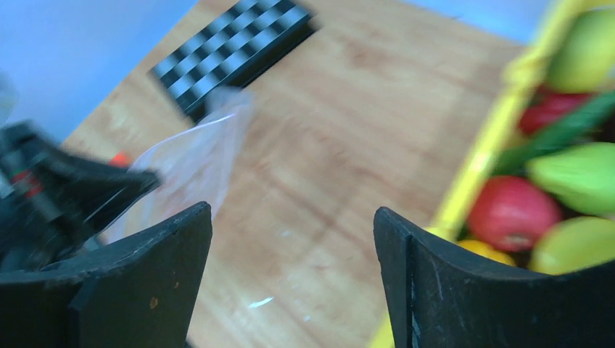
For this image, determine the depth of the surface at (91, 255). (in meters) The surface at (91, 255) sits about 0.086m away.
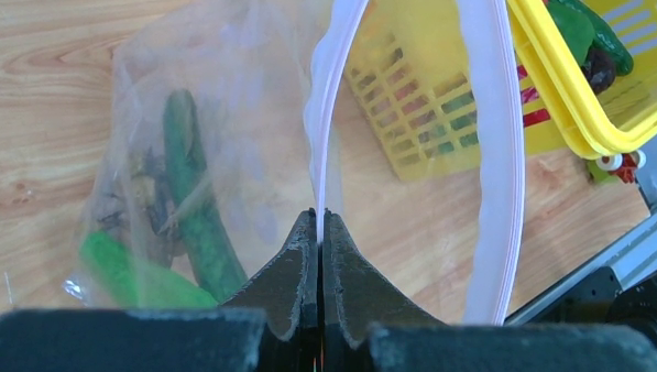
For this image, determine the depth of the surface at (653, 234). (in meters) The surface at (653, 234) sits about 0.647m away.
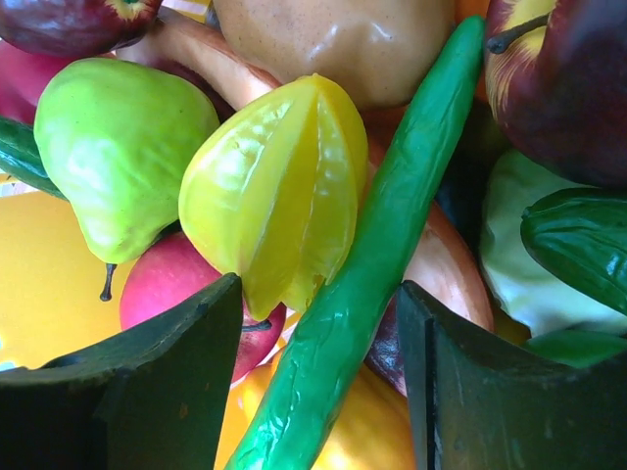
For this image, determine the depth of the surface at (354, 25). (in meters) The surface at (354, 25) sits about 0.131m away.
